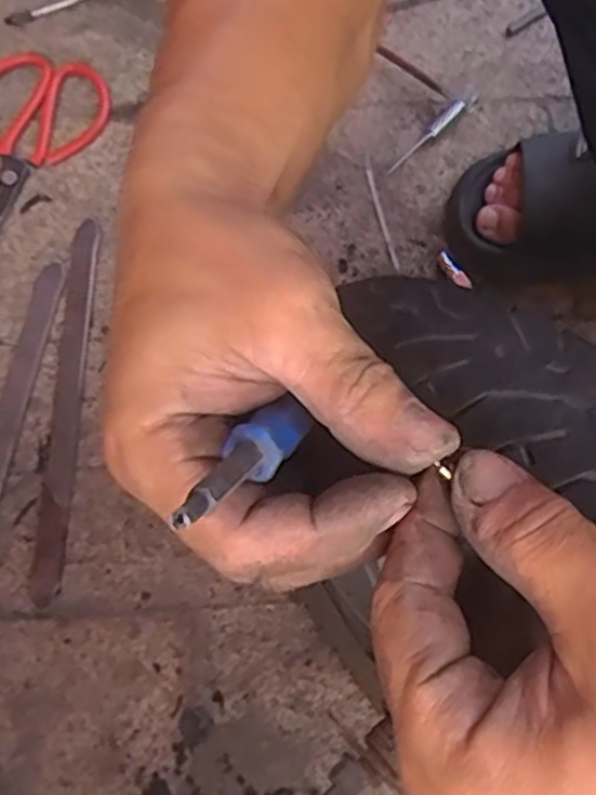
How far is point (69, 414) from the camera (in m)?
0.58
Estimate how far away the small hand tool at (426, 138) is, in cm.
64.7
